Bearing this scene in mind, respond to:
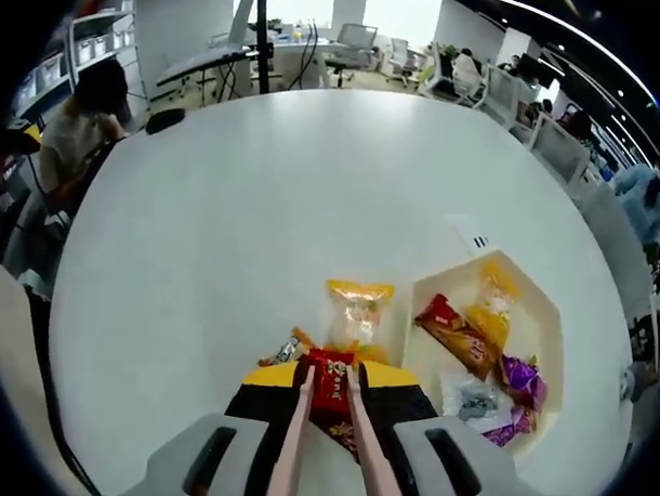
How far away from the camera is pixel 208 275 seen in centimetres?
18.4

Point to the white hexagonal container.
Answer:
[436, 287]

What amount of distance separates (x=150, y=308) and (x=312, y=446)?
0.180 metres

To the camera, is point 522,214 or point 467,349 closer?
point 467,349

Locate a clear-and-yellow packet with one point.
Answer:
(358, 311)

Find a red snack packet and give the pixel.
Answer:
[330, 395]

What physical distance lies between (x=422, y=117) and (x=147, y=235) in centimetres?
55.0

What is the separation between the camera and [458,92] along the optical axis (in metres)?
1.556

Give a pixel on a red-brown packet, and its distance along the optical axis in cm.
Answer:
[454, 334], 15.2 cm

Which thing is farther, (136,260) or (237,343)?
(136,260)

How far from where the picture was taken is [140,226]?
0.206 meters

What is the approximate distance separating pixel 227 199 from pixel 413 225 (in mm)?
207

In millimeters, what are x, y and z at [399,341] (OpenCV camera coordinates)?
(54, 73, 162)

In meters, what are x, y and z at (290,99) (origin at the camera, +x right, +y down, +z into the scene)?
(-0.086, -0.325, 0.417)

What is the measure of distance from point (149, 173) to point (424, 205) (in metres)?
0.399

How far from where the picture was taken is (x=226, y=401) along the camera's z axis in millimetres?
128

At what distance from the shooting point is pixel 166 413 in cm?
11.1

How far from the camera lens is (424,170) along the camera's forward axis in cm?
29.9

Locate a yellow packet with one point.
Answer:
(492,303)

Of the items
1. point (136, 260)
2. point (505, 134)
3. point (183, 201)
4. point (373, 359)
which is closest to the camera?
point (373, 359)

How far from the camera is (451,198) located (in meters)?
0.270

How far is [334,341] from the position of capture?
15.9 cm
